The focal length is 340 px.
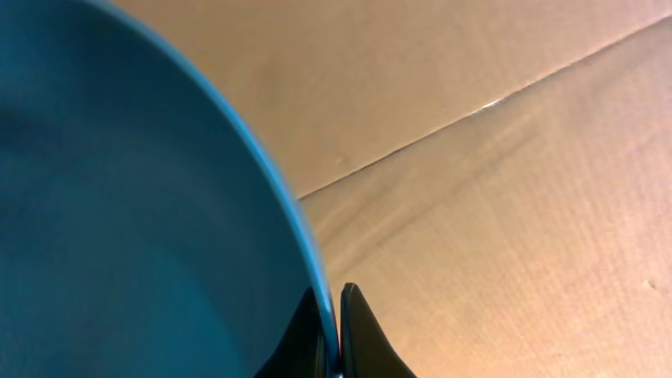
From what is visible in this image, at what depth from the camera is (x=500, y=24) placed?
0.573 feet

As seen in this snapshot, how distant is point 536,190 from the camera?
231mm

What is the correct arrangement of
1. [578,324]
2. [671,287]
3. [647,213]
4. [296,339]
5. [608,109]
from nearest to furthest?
[296,339] → [608,109] → [647,213] → [671,287] → [578,324]

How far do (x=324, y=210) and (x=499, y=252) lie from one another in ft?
0.464

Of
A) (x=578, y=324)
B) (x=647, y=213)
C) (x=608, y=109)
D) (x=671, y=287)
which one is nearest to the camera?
(x=608, y=109)

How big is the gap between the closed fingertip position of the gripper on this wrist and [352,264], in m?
0.202

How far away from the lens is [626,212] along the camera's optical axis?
9.15 inches

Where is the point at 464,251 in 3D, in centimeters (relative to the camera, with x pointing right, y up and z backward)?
(10.5, -5.1, -27.1)

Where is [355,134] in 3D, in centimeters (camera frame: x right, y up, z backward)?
(1.5, 3.4, -22.1)

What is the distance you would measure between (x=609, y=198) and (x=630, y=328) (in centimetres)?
15.8

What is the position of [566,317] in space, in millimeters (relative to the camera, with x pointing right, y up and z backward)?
(210, -118, -304)

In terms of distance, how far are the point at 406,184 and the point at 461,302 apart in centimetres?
14.3

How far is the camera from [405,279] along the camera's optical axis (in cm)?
29.8

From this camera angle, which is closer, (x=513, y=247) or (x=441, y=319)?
(x=513, y=247)

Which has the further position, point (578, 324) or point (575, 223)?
point (578, 324)

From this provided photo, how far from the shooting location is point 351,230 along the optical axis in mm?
270

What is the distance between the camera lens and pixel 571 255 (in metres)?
0.260

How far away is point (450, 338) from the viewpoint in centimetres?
34.4

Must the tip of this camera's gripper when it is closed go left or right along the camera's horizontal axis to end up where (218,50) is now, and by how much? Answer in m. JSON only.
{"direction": "left", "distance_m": 0.066}

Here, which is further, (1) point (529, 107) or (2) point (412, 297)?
(2) point (412, 297)

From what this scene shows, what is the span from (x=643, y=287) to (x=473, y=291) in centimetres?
12.9

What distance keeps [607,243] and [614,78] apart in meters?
0.130

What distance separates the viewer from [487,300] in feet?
0.994

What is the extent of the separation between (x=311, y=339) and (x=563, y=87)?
7.92 inches

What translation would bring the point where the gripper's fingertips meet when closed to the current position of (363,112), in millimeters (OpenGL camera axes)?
(19, 81, -117)

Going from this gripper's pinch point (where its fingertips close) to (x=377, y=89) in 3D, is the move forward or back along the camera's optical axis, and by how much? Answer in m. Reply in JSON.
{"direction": "forward", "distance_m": 0.107}

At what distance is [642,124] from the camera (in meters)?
0.197
